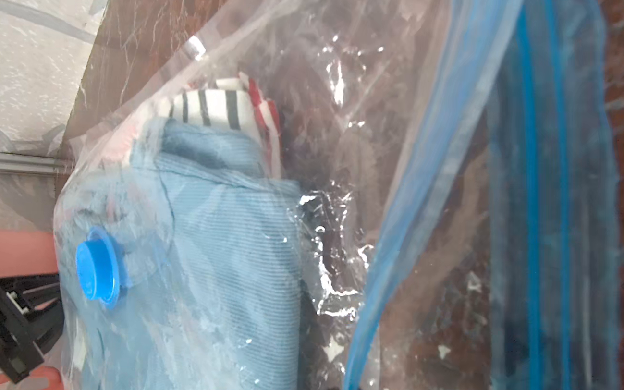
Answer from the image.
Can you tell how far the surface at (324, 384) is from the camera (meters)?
0.137 m.
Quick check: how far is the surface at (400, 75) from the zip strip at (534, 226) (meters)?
0.067 m.
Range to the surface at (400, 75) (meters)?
0.120 m.
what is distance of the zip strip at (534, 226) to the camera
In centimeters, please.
8.5 cm.
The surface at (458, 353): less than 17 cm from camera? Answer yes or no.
Yes.
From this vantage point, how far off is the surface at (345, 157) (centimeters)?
13.4 cm.
